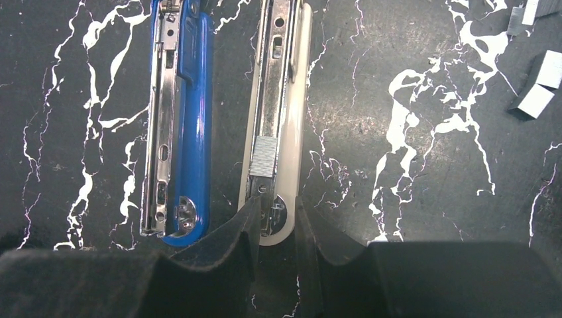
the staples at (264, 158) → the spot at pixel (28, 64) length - 197 millimetres
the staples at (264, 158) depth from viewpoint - 159 millimetres
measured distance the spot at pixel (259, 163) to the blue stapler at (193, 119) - 55 millimetres
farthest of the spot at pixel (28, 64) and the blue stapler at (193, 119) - the spot at pixel (28, 64)
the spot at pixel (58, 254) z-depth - 35 millimetres
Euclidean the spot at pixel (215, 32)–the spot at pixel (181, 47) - 35 millimetres
